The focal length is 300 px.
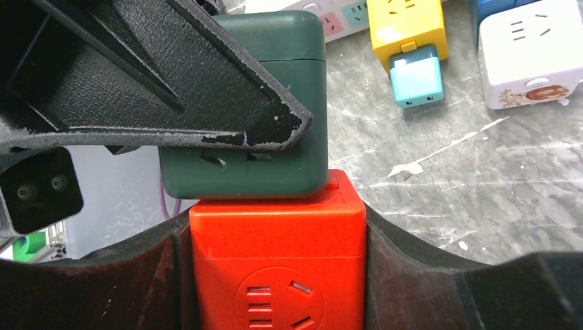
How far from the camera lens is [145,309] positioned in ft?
0.224

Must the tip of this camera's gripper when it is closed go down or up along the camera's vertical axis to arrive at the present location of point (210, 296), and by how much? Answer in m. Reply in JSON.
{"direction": "down", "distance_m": 0.024}

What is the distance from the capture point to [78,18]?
75mm

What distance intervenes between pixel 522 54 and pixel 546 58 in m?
0.014

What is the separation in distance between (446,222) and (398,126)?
0.335 ft

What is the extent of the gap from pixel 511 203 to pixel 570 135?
0.224 feet

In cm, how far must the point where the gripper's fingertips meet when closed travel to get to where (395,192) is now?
17.8

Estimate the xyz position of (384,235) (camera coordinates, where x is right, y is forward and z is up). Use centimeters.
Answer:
(2.7, 9.0, -2.2)

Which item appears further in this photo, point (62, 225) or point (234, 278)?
point (62, 225)

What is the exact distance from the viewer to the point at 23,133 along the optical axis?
3.18 inches

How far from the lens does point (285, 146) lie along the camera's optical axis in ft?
0.269

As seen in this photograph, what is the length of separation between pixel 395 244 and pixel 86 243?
64.1 cm

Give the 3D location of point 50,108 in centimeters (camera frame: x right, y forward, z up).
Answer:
(-7.2, 8.6, 1.6)

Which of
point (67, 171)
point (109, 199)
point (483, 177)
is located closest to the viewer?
point (67, 171)

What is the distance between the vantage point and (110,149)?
0.166 metres

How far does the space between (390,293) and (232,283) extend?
4.9cm

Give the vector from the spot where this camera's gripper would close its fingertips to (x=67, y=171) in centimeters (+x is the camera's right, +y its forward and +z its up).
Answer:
(-12.9, 2.3, 1.4)

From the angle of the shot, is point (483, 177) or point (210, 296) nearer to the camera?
point (210, 296)

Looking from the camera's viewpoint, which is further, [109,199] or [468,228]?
[109,199]

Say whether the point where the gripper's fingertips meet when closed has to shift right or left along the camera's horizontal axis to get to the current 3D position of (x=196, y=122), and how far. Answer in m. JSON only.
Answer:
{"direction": "left", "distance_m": 0.022}

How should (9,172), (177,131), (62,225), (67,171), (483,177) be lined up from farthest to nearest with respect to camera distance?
(62,225), (483,177), (67,171), (9,172), (177,131)

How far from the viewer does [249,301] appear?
95mm

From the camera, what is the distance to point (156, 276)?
73 mm

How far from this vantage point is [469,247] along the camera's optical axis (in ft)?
0.845

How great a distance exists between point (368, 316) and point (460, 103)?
0.808 feet

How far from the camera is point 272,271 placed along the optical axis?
0.094 meters

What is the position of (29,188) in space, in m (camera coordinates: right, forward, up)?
(-0.139, 0.153, -0.013)
